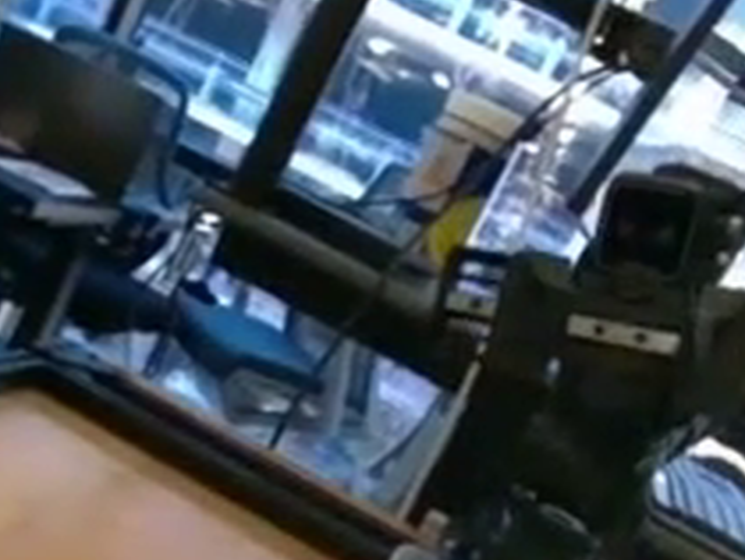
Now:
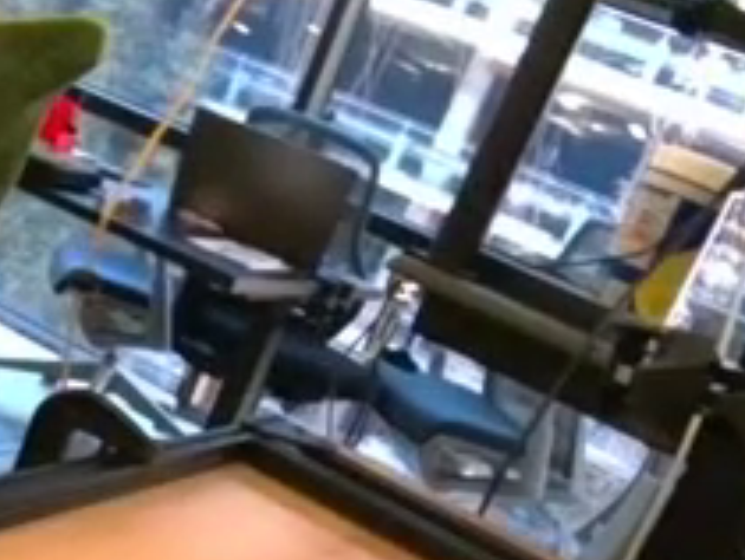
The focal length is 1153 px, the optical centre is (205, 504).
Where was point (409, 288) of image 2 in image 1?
[209, 219]
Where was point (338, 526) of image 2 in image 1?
[129, 455]
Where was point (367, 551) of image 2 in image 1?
[156, 480]
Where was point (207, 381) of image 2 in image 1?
[8, 307]
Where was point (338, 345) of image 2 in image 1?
[141, 275]
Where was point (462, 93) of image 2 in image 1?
[275, 30]
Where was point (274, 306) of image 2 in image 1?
[77, 233]
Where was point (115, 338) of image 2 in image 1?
out of view
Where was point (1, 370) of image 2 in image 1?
out of view
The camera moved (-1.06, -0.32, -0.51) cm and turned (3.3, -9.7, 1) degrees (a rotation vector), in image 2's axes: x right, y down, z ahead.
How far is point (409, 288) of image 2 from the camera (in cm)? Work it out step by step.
Match in image 1: (209, 219)
Lens distortion: small
Without the rotation = (209, 219) rotated by (-3.3, 9.7, -1) degrees = (401, 283)
Parallax in x = 401 - 409 = -8 px, too small to triangulate
Estimated depth ~ 117.2 cm
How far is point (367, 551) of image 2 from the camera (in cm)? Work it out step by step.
Match in image 1: (156, 480)
Lens distortion: small
Without the rotation = (156, 480) rotated by (-3.3, 9.7, -1) degrees = (352, 546)
Parallax in x = 352 - 367 = -15 px
Pixels from centre = 352 - 205 = 147 px
Depth = (focal length * move right - pixels from centre * move ahead) / parallax = (1153 * (-1.06) - 147 * (-0.51)) / (-15) = (-1222.18 - (-74.97)) / (-15) = -1147.21 / (-15) = 76.5 cm
